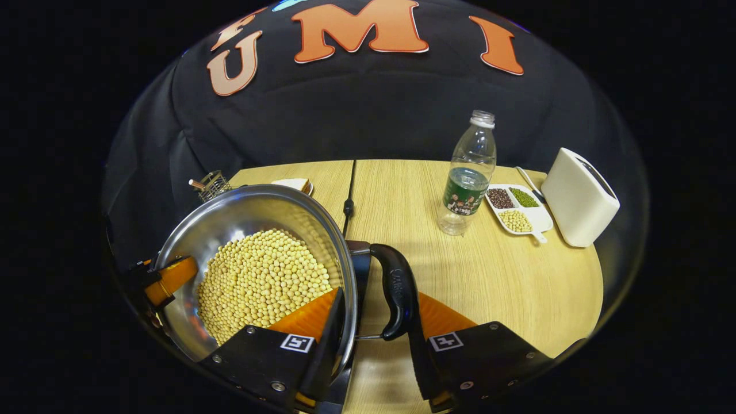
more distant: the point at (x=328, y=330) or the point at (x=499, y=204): point at (x=499, y=204)
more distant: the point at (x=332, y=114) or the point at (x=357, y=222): point at (x=332, y=114)
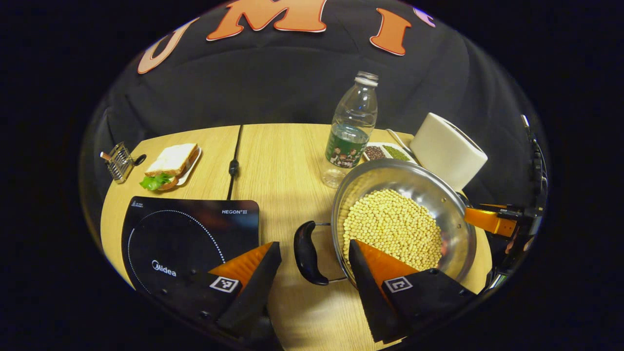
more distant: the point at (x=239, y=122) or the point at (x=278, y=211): point at (x=239, y=122)
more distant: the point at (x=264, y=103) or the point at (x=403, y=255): point at (x=264, y=103)
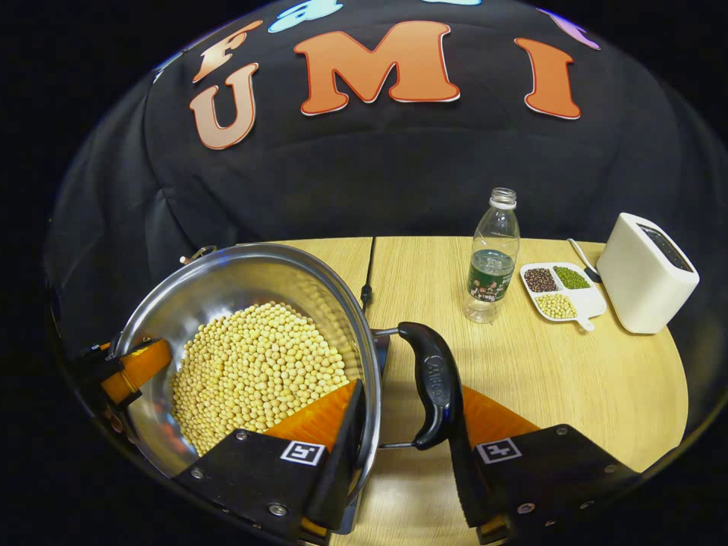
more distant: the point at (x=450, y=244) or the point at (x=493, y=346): point at (x=450, y=244)
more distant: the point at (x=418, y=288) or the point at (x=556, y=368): point at (x=418, y=288)
